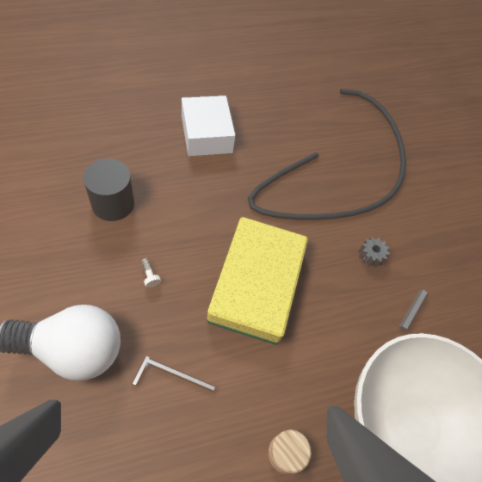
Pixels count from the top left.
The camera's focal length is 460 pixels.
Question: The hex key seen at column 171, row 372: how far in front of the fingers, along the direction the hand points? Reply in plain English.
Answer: 26.2 centimetres more.

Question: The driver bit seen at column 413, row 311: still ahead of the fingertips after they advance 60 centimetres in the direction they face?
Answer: no

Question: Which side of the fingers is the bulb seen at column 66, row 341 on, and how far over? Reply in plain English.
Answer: From here, 11.3 centimetres to the left.

